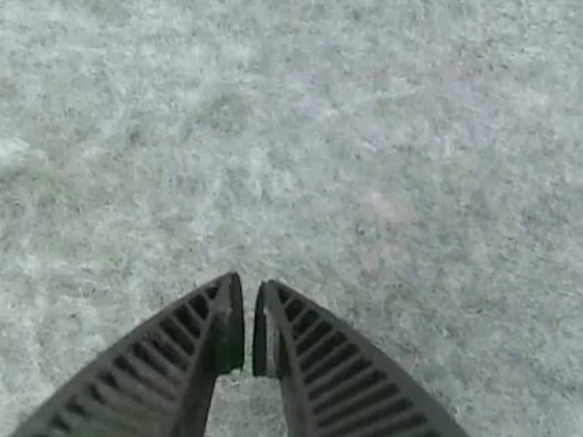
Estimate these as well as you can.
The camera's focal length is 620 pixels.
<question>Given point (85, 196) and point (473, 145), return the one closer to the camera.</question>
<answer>Point (85, 196) is closer.</answer>
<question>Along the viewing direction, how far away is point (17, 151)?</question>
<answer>Around 182 millimetres.</answer>
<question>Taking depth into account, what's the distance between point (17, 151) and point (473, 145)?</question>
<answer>144 millimetres</answer>
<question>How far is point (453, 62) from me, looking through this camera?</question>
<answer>About 219 millimetres from the camera.</answer>
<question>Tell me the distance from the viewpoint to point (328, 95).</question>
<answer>About 206 millimetres.</answer>
